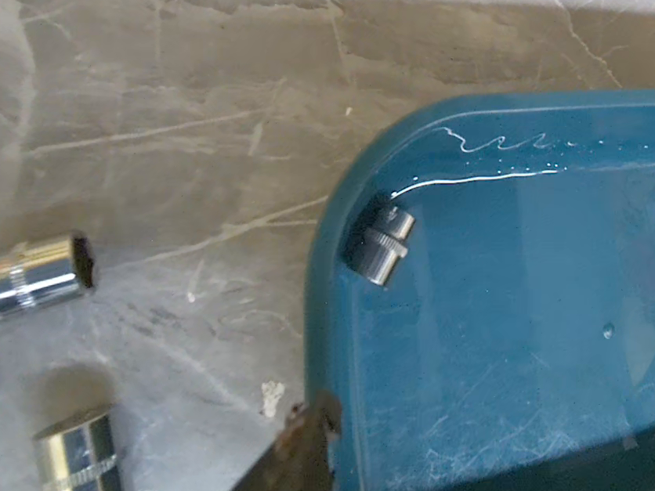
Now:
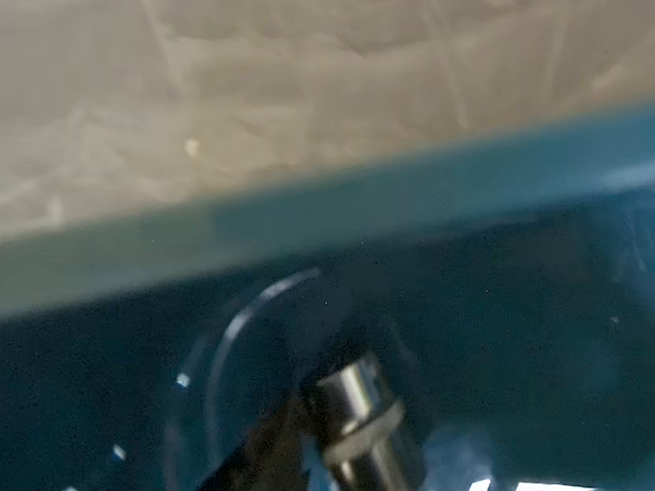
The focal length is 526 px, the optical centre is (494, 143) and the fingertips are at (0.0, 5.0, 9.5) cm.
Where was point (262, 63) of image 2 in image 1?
[393, 77]
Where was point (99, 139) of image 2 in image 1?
[294, 97]
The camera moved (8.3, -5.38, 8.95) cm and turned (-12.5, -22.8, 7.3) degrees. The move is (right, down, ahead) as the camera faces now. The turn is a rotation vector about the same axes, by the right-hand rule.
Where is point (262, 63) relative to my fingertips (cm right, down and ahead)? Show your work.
Match in image 1: (393, 77)
Lens distortion: small
Without the rotation = (393, 77) rotated by (12.5, 22.8, -7.3) degrees = (590, -46)
Disparity in x = 590 − 262 = 328 px
Pixels from centre = 590 − 494 = 96 px
Depth = (focal length × move right − pixels from centre × move ahead) ÷ disparity = (526 × 8.3 − 96 × 8.95) ÷ 328 = (4365.8 − 859.2) ÷ 328 = 3506.6 ÷ 328 = 10.7 cm
Right of the camera = (x − centre x) × depth ÷ focal length = (262 − 494) × 10.7 ÷ 526 = -4.7 cm
Down from the camera = (y − centre y) × depth ÷ focal length = (63 − 143) × 10.7 ÷ 526 = -1.6 cm
Offset = (right, down, depth) − fingertips = (-4.7, -1.6, 10.7) − (0.0, 5.0, 9.5) = (-4.7, -6.6, 1.2) cm
If I closed now, would that point be between the fingertips? no
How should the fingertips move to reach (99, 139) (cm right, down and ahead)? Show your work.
Match in image 1: (294, 97)
Lens distortion: small
Without the rotation = (294, 97) rotated by (12.5, 22.8, -7.3) degrees = (498, -4)
Disparity in x = 498 − 99 = 399 px
Pixels from centre = 498 − 494 = 4 px
Depth = (focal length × move right − pixels from centre × move ahead) ÷ disparity = (526 × 8.3 − 4 × 8.95) ÷ 399 = (4365.8 − 35.8) ÷ 399 = 4330 ÷ 399 = 10.9 cm
Right of the camera = (x − centre x) × depth ÷ focal length = (99 − 494) × 10.9 ÷ 526 = -8.2 cm
Down from the camera = (y − centre y) × depth ÷ focal length = (139 − 143) × 10.9 ÷ 526 = -0.1 cm
Offset = (right, down, depth) − fingertips = (-8.2, -0.1, 10.9) − (0.0, 5.0, 9.5) = (-8.2, -5.1, 1.4) cm
If I closed now, would that point be between the fingertips? no
